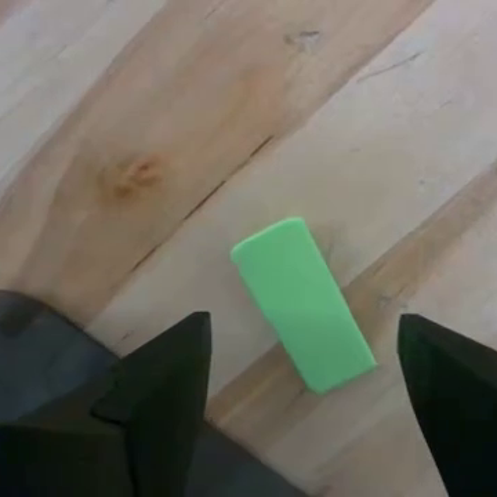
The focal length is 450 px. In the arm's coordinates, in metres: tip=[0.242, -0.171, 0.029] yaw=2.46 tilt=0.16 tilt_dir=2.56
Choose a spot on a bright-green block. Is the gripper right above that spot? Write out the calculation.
Bright-green block: at (301, 304)
Going straight down, the gripper lands at: (288, 294)
Gap right in the picture ≈ 0.004 m
Gap up in the picture ≈ -0.003 m
Picture right, in the arm's axes = (cos(yaw), sin(yaw)) = (cos(2.46), sin(2.46)) = (-0.777, 0.630)
Picture up, in the arm's axes = (-sin(yaw), cos(yaw)) = (-0.630, -0.777)
Move = gap right · picture right + gap up · picture up = 0.004 · (-0.777, 0.630) + (-0.003) · (-0.630, -0.777) = (-0.001, 0.005) m
Target = tip + move = (0.242, -0.171) + (-0.001, 0.005) = (0.241, -0.166) m
Distance to move = √((-0.001)² + 0.005²) = 0.005 m
Lined up (within 0.02 m)? 0.005 < 0.02, so yes
